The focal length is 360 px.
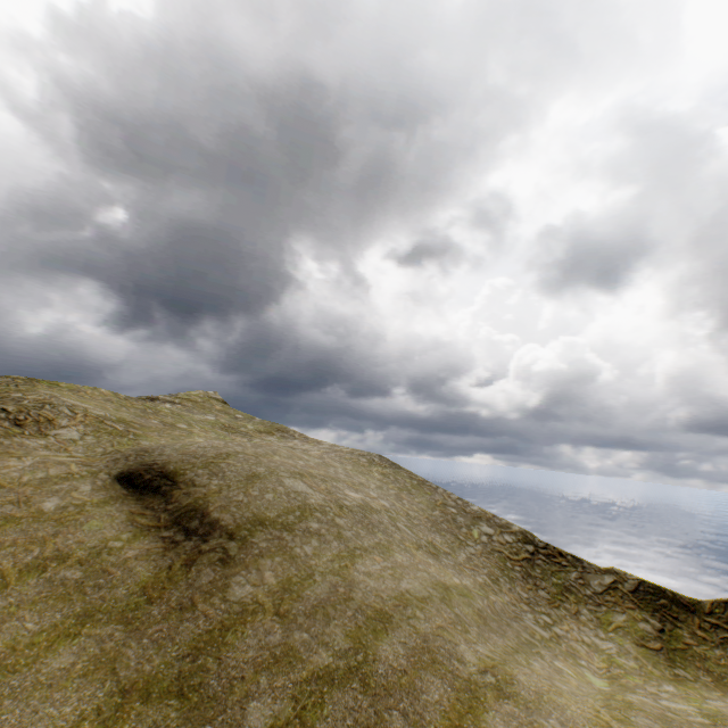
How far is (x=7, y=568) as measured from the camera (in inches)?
441

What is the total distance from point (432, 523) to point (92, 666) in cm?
2160

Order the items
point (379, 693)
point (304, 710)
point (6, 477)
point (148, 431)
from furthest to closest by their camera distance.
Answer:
1. point (148, 431)
2. point (6, 477)
3. point (379, 693)
4. point (304, 710)

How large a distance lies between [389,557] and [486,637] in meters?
4.72

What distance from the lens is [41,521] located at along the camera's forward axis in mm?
13625

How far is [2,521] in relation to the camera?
13.0 meters

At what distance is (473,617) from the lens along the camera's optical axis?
591 inches

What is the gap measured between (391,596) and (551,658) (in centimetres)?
897

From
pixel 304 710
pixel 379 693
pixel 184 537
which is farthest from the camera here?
pixel 184 537

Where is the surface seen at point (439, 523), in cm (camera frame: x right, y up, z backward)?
(567, -1199, -2730)

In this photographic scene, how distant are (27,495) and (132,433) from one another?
9947 millimetres

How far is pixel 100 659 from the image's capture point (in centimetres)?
907

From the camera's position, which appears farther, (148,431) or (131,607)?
(148,431)

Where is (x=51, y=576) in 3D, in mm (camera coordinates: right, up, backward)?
(-9697, -6589, -11305)

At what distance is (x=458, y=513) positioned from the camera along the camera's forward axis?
30344 millimetres

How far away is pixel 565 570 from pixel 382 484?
1459 centimetres

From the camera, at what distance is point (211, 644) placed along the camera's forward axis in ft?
32.3

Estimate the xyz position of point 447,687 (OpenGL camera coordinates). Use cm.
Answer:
(226, -874, -983)

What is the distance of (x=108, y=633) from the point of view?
32.4 ft

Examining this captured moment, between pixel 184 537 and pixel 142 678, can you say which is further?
pixel 184 537

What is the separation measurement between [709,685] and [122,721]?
87.3 feet

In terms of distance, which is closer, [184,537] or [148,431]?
[184,537]

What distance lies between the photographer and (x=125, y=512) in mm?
15164
